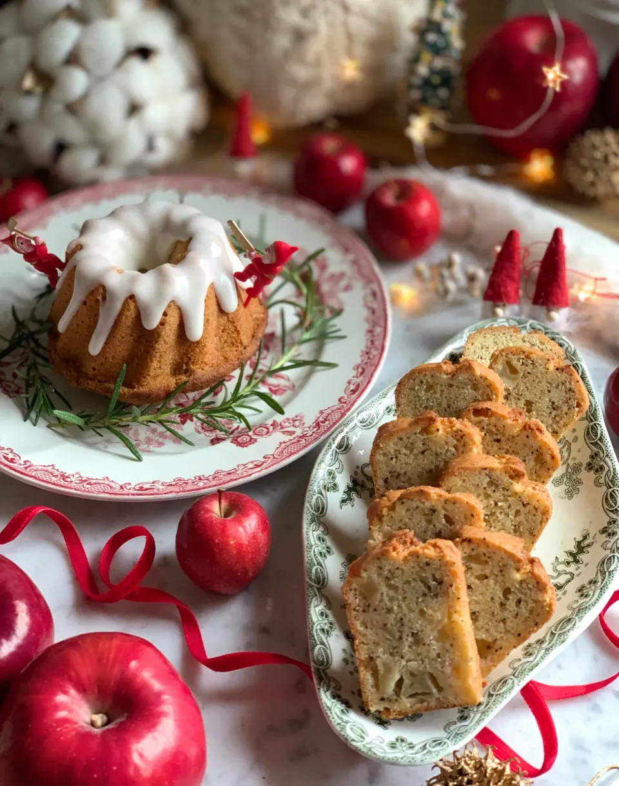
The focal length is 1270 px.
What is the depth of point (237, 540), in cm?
67.2
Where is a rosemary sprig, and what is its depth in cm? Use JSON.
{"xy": [242, 390], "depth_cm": 76.6}
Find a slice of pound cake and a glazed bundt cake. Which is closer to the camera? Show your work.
Slice of pound cake: pixel (411, 627), depth ≈ 60.9 cm
Glazed bundt cake: pixel (151, 304), depth ≈ 72.2 cm
Comparison: 60.9 < 72.2
Closer: slice of pound cake
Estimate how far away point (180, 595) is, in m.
0.695
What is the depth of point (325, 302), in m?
0.836
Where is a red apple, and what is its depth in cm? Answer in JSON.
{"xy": [525, 82], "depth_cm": 89.0}
